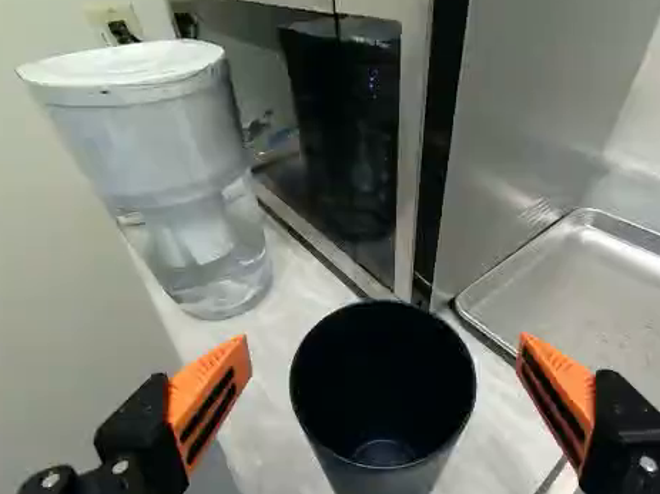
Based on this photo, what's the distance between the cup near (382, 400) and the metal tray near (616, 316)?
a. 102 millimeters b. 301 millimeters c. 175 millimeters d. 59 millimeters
b

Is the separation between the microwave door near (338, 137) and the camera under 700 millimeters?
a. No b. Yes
b

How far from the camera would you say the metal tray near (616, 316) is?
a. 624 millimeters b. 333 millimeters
b

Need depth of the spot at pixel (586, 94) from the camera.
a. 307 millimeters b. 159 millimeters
a

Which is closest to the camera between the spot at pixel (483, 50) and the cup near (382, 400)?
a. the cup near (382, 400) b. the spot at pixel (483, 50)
b

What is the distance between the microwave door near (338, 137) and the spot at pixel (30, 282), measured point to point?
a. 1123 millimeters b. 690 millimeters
b

